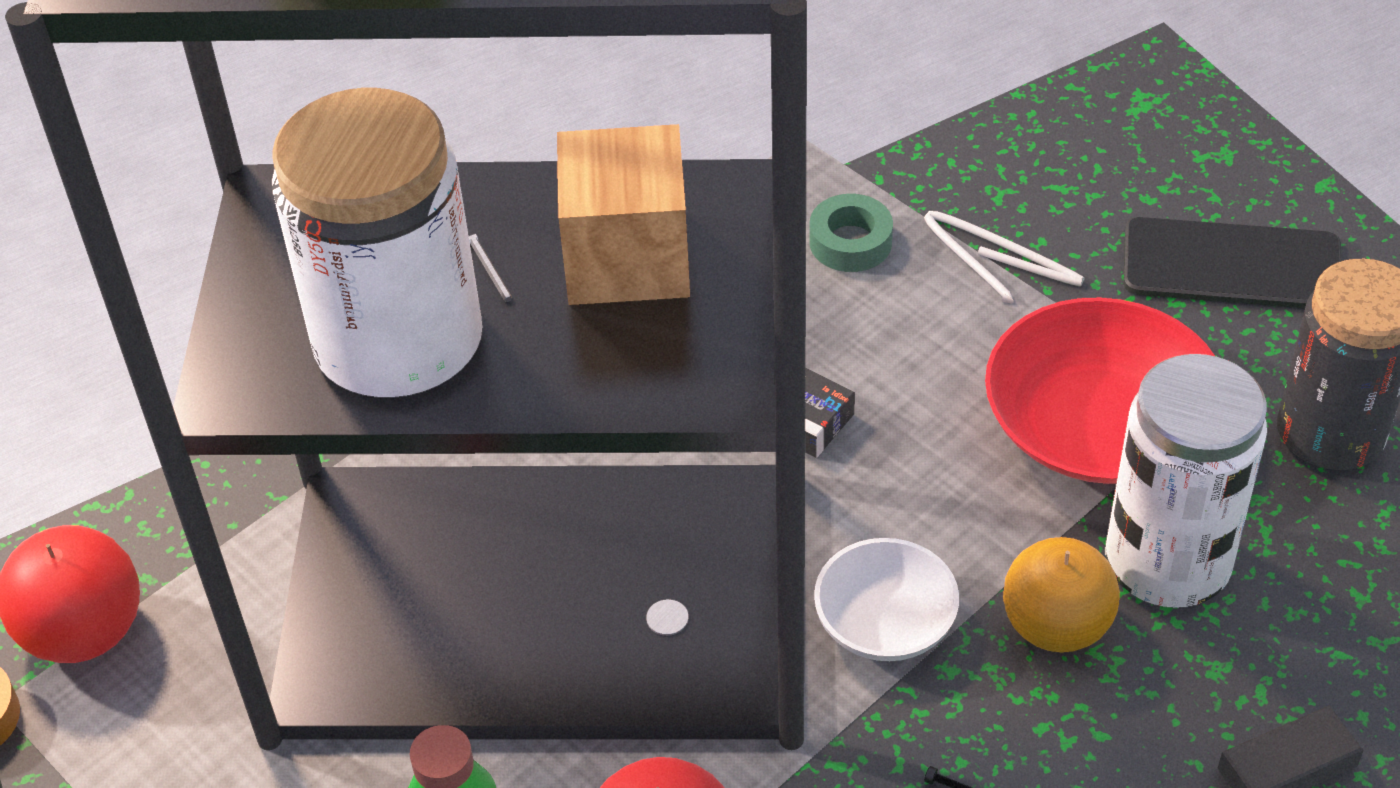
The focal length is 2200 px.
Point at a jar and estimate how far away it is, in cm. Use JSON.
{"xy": [1345, 367], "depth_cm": 128.6}
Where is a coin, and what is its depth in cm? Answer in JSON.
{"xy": [667, 617], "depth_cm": 128.4}
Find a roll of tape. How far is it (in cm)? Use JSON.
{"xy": [850, 249], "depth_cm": 147.2}
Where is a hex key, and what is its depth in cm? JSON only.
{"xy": [490, 268], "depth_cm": 111.2}
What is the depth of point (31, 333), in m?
2.619
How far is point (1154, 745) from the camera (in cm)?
123.7
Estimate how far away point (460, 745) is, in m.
1.080
